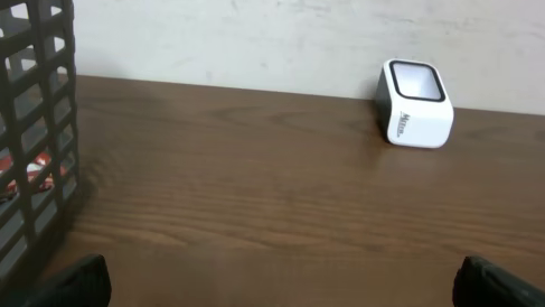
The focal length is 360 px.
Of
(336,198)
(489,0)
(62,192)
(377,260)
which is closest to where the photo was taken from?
(62,192)

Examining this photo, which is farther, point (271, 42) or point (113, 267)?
point (271, 42)

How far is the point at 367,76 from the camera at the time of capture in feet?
2.005

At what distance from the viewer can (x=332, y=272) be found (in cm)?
30.9

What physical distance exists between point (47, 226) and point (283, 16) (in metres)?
0.434

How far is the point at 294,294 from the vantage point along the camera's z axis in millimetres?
287

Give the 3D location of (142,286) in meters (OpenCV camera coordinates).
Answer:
(-0.099, 0.101, 0.280)

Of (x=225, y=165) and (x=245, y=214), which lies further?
(x=225, y=165)

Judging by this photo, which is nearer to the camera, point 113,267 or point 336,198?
point 113,267

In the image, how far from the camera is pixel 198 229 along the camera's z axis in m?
0.335

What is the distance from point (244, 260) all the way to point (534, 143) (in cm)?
51.0

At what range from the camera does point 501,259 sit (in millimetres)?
340

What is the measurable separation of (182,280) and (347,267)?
138 mm

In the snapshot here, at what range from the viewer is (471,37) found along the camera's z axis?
579mm

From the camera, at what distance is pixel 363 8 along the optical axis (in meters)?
0.553

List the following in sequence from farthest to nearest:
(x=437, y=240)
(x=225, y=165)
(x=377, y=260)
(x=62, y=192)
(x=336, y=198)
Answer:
(x=225, y=165) > (x=336, y=198) > (x=437, y=240) > (x=377, y=260) > (x=62, y=192)

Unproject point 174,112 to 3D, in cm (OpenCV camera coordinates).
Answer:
(-13.9, -5.8, 51.9)

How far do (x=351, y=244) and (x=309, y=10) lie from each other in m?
0.373

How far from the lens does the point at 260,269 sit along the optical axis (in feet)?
0.996

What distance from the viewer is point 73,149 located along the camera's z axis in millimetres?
281

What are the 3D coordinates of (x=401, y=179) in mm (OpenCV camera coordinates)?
(155, 32, 435)

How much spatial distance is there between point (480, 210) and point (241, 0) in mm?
430
